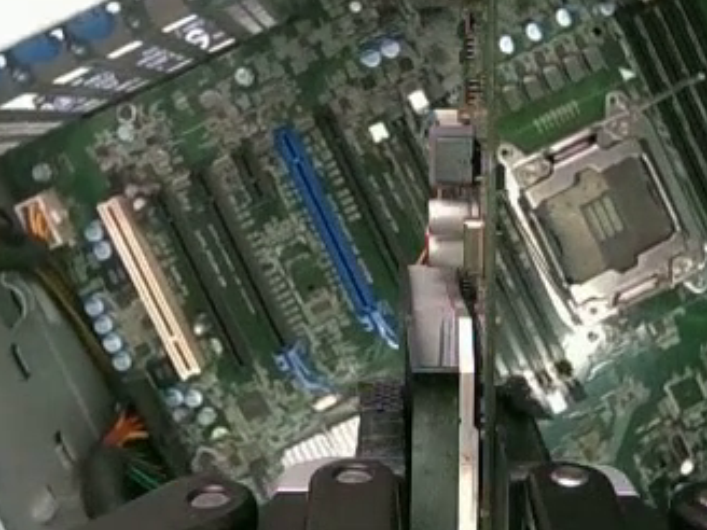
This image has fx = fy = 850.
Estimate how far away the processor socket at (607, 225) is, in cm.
39.6
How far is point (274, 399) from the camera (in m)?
0.386
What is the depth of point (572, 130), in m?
0.389
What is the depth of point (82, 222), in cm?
38.1
